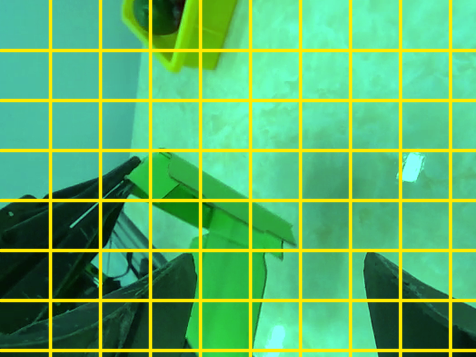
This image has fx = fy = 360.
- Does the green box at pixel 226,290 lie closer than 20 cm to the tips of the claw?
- yes
